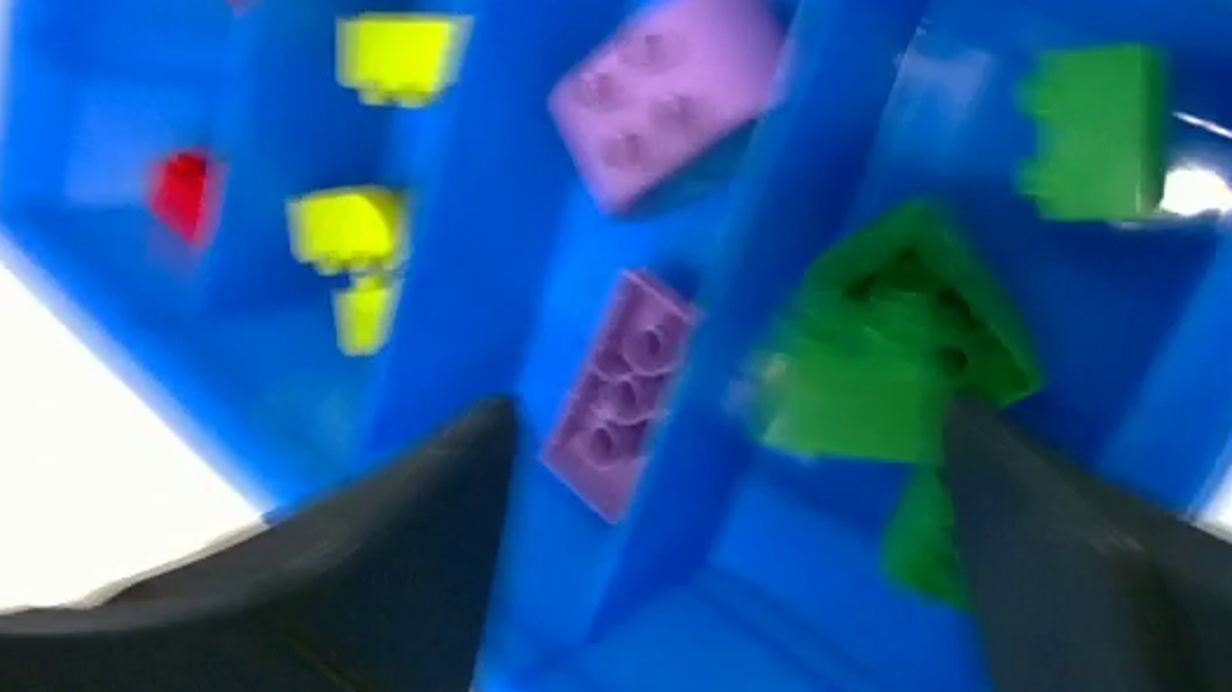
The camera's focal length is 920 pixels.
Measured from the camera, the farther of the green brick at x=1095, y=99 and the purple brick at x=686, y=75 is the purple brick.
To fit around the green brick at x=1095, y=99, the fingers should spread 2.2 cm.
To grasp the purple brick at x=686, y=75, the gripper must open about 3.3 cm.
